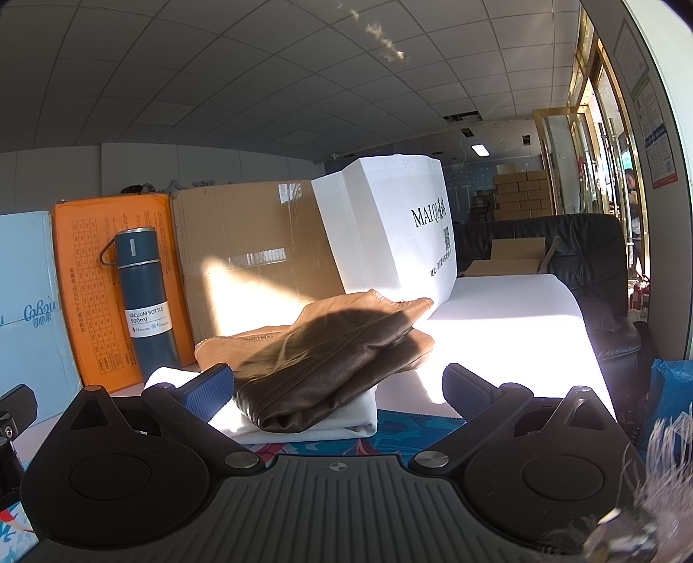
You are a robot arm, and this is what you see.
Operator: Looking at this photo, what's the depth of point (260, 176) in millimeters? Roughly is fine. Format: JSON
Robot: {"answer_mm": 4650}
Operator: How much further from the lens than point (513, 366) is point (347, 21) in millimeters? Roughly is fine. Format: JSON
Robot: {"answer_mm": 1476}
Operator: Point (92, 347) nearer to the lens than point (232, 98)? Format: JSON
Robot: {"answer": true}
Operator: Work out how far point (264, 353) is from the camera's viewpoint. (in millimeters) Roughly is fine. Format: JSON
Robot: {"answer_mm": 340}
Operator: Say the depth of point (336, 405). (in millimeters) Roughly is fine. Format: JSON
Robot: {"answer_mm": 240}
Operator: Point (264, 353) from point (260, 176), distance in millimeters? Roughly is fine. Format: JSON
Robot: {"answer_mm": 4781}
